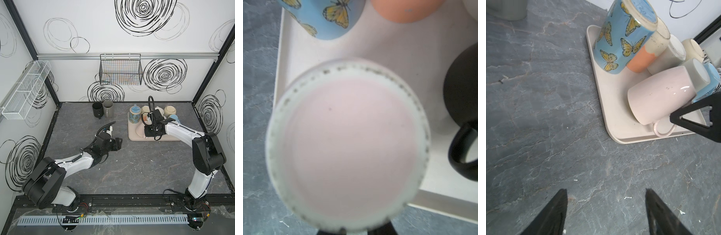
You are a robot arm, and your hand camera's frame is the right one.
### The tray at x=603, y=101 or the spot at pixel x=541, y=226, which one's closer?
the spot at pixel x=541, y=226

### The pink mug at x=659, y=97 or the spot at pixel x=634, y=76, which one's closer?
the pink mug at x=659, y=97

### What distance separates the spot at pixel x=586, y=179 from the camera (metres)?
0.189 metres

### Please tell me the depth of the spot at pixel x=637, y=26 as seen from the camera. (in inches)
8.2 inches

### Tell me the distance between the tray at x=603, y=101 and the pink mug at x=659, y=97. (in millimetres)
98 millimetres

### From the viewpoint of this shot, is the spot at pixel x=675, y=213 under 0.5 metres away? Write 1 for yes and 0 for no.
1

